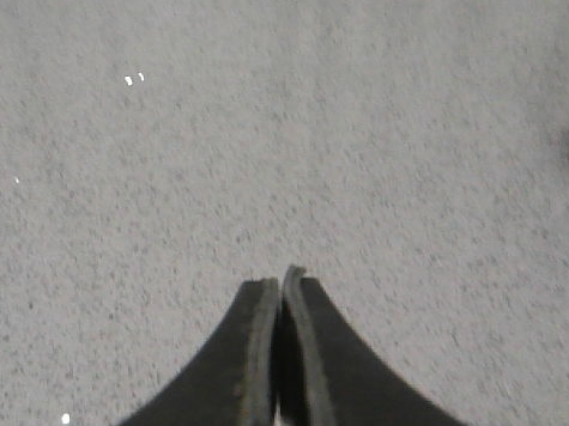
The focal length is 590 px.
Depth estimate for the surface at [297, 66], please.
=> Approximately 20.1 inches.
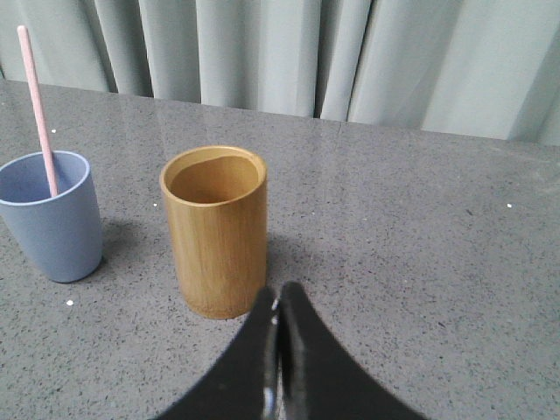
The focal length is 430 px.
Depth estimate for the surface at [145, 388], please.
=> Approximately 12.8 inches.
